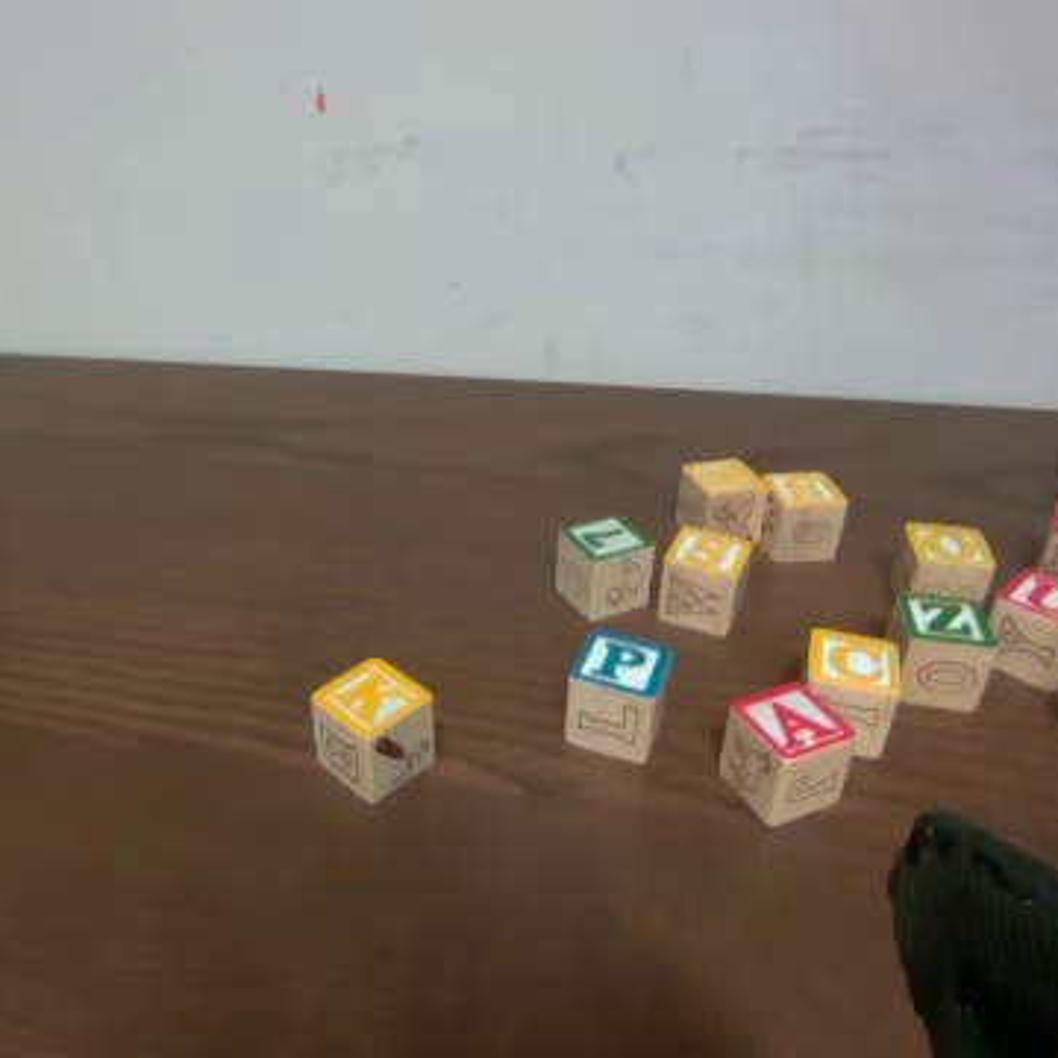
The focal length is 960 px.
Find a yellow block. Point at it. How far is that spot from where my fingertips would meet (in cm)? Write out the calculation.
Where the fingertips would meet: pixel (417, 867), depth ≈ 9.5 cm
Yellow block: pixel (371, 695), depth ≈ 31.8 cm
Ahead = object depth - fingertip depth = 31.8 - 9.5 = 22.3 cm
Right of the fingertips ≈ -1.7 cm
Down from the fingertips ≈ 2.1 cm
Total distance = √(ahead² + right² + down²) = √(22.3² + (-1.7)² + 2.1²) = 22.5 cm
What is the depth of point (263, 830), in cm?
30.9
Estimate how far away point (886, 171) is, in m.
0.52
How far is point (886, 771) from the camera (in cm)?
32.5
